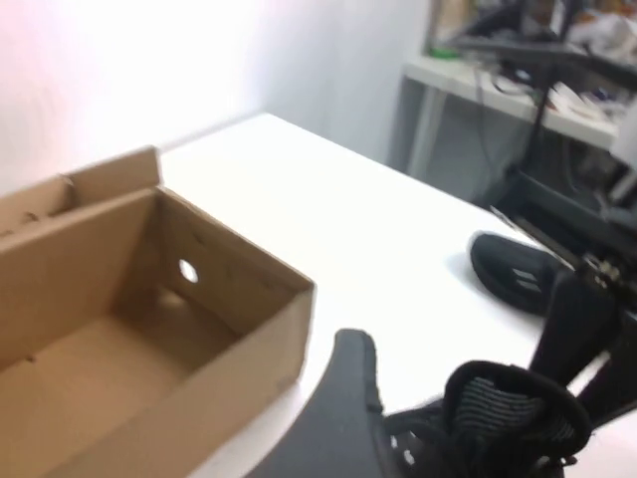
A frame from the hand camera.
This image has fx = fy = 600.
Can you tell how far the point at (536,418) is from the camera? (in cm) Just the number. 25.8
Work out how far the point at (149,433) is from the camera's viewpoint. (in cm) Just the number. 41.4
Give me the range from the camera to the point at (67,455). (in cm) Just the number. 49.7
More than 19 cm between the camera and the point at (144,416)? yes
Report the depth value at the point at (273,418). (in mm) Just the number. 553
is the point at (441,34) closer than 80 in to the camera yes
